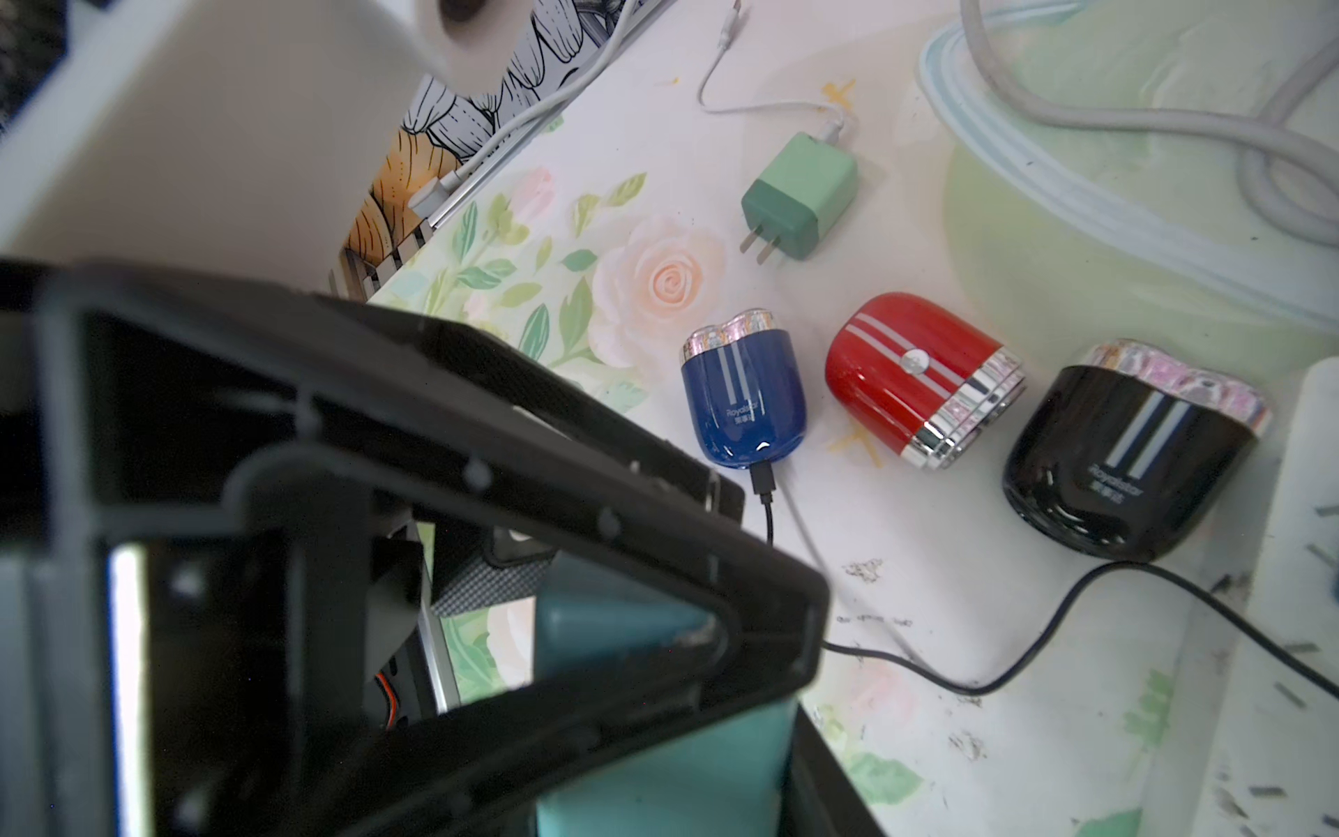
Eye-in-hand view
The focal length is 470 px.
How far back from the lens is the red shaver at (912, 376)? Give it in inches. Round it.

around 8 inches

How far back from the lens is the black shaver at (1130, 463)? Give it in inches. Round it.

around 6 inches

How far back from the lens is the green adapter at (796, 196)? Give it in inches. Round it.

around 9 inches

How far back from the lens is the blue shaver at (742, 405)? Give it in inches. Round it.

around 9 inches

What's the blue shaver at (742, 405)'s width? Give it in inches. Round it.

around 2 inches

